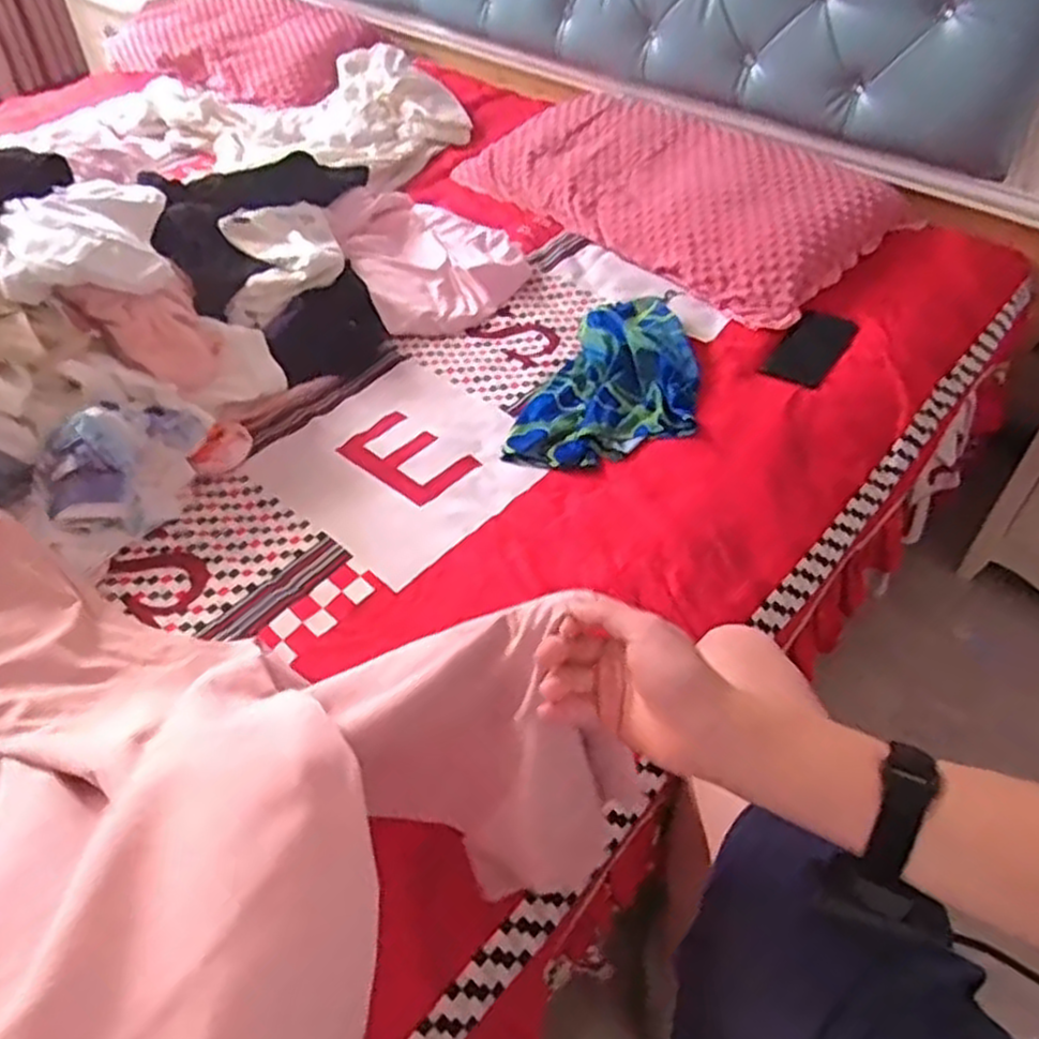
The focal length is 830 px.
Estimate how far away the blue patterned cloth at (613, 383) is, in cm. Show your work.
Edge pixels: (510, 429), (696, 429)
Real size ≈ 24.6 cm
Apparent size = 696 − 510 = 186 px
Depth = focal length × real size / apparent size = 830 × 24.6 / 186 = 109.8 cm
